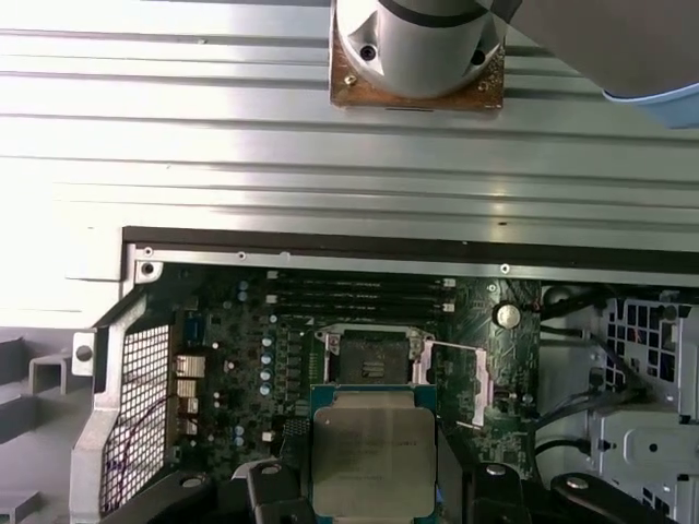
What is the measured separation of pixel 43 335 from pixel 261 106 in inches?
11.49

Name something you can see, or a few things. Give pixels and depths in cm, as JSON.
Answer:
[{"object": "cpu", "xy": [372, 453], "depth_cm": 14.9}]

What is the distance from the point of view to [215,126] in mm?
403

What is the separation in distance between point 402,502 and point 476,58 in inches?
14.09

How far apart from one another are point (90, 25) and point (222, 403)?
376 mm

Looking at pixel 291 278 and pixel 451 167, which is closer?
pixel 291 278

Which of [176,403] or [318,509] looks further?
[176,403]

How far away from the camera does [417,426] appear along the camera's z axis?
150 mm

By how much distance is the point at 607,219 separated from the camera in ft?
1.310

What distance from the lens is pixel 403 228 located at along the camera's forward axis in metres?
0.228

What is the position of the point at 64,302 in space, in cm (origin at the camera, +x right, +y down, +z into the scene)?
(-26.3, 3.4, 40.0)

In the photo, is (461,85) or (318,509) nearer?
(318,509)

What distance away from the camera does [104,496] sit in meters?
0.231

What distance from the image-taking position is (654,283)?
225mm

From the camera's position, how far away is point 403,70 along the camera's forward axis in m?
0.351

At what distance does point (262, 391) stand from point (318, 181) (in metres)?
0.192

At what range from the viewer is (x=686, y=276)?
224 mm

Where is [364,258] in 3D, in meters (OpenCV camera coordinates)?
(0.009, -0.004, 0.227)
